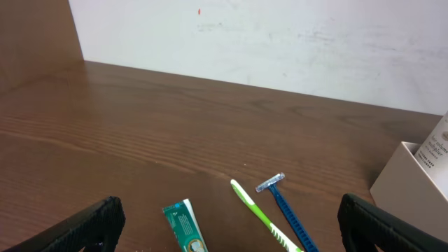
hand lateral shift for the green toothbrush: 2.6 inches to the right
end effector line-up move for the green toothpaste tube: 2.1 inches to the left, then 5.3 inches down
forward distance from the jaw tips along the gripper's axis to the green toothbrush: 3.7 inches
